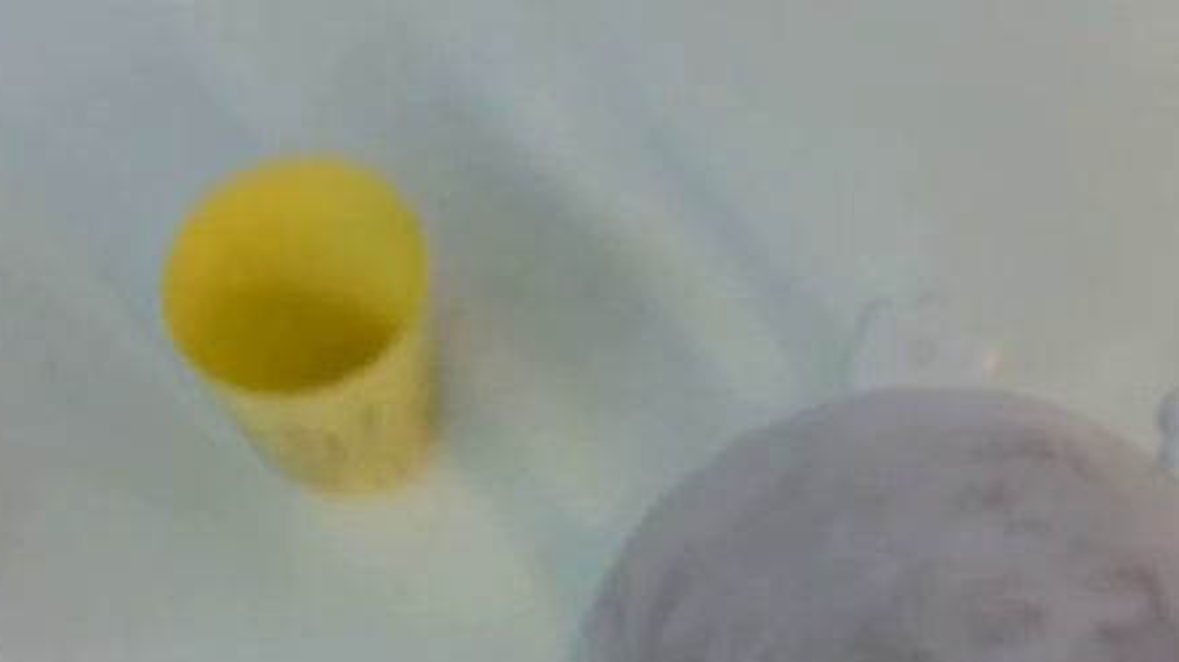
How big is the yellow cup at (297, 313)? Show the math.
Actual size ≈ 9.8 cm
Edges: (288, 161), (307, 482)
Apparent size = √((307 − 288)² + (482 − 161)²) = 322 px
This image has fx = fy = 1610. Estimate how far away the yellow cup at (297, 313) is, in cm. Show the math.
Depth = focal length × actual size / apparent size = 1610 × 9.8 / 322 = 49.0 cm
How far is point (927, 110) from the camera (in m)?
0.558
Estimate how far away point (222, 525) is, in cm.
52.5
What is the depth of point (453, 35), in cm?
59.4
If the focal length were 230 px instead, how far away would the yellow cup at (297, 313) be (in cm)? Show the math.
Depth = focal length × actual size / apparent size = 230 × 9.8 / 322 = 7.0 cm
